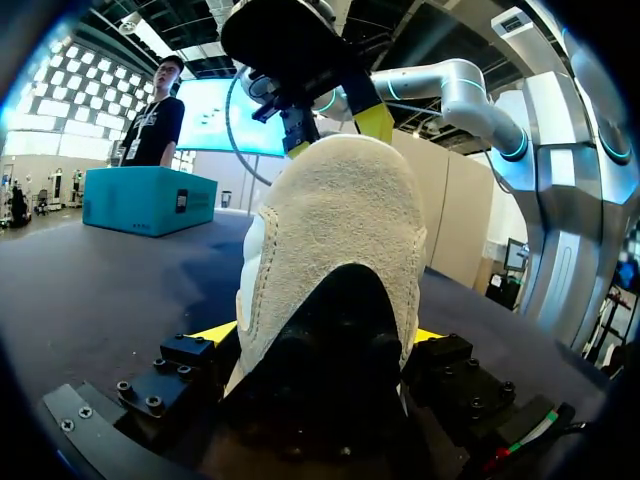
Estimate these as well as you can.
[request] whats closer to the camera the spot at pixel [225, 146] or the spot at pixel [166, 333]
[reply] the spot at pixel [166, 333]
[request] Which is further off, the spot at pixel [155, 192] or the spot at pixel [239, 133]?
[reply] the spot at pixel [239, 133]
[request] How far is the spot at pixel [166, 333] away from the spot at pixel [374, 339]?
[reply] about 0.14 m
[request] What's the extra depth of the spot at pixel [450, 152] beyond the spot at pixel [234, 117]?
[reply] about 0.72 m
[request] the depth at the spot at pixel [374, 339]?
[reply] about 0.06 m
